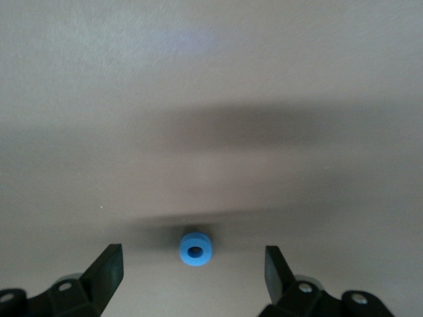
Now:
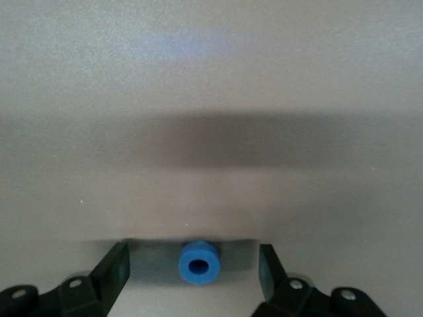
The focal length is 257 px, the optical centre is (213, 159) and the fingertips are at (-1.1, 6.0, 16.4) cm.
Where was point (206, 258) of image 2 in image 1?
[201, 245]
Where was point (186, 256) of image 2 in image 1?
[185, 244]
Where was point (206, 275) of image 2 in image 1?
[202, 258]
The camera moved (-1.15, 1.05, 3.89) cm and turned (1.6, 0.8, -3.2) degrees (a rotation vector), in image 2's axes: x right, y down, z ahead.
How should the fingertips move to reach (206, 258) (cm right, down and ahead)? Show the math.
Same point in image 1: (201, 245)
Lens distortion: small
Corrected for the turn = (201, 245) rotated by (-1.6, -0.8, 3.2) degrees = (192, 252)
Disparity in x = 192 - 206 = -14 px
Pixels from centre = 192 - 213 = -21 px
Depth = (focal length · move right - pixels from centre · move ahead) / disparity = (257 · (-1.15) - (-21) · 3.89) / (-14) = (-295.55 - (-81.69)) / (-14) = -213.86 / (-14) = 15.3 cm
Right of the camera = (x - centre x) · depth / focal length = (206 - 213) · 15.3 / 257 = -0.4 cm
Down from the camera = (y - centre y) · depth / focal length = (258 - 159) · 15.3 / 257 = 5.9 cm
Offset = (right, down, depth) - fingertips = (-0.4, 5.9, 15.3) - (-1.1, 6.0, 16.4) = (0.7, -0.1, -1.1) cm
Between the fingers? yes
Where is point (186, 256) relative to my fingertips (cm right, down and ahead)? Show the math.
Same point in image 1: (185, 244)
Lens distortion: small
Corrected for the turn = (185, 244) rotated by (-1.6, -0.8, 3.2) degrees = (176, 250)
Disparity in x = 176 - 186 = -10 px
Pixels from centre = 176 - 213 = -37 px
Depth = (focal length · move right - pixels from centre · move ahead) / disparity = (257 · (-1.15) - (-37) · 3.89) / (-10) = (-295.55 - (-143.93)) / (-10) = -151.62 / (-10) = 15.2 cm
Right of the camera = (x - centre x) · depth / focal length = (186 - 213) · 15.2 / 257 = -1.6 cm
Down from the camera = (y - centre y) · depth / focal length = (256 - 159) · 15.2 / 257 = 5.7 cm
Offset = (right, down, depth) - fingertips = (-1.6, 5.7, 15.2) - (-1.1, 6.0, 16.4) = (-0.5, -0.3, -1.2) cm
Between the fingers? yes
